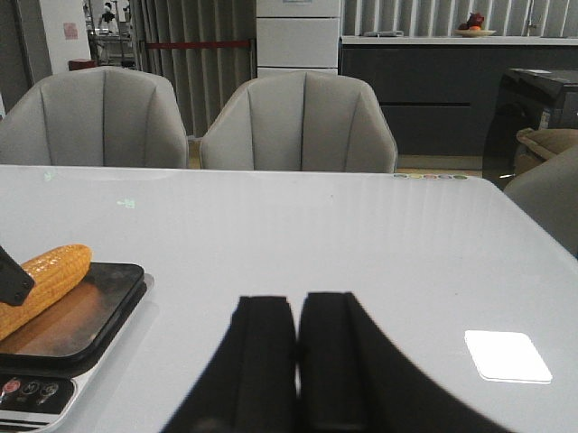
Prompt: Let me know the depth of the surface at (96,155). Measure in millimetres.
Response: 1214

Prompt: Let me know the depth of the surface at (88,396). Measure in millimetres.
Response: 349

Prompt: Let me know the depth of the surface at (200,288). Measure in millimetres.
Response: 496

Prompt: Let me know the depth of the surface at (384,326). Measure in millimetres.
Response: 437

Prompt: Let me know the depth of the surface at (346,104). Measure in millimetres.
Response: 1125

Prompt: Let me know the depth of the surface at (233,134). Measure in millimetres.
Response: 1134

